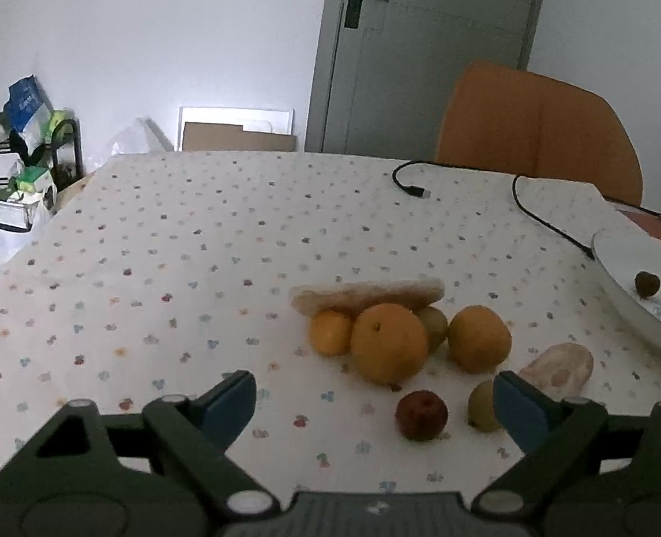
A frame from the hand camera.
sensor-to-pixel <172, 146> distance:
1.619 meters
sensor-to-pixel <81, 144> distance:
1.570 meters
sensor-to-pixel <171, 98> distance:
1.536 meters
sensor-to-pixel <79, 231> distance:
0.321 meters
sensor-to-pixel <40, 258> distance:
0.280 meters
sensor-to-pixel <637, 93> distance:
0.965 meters
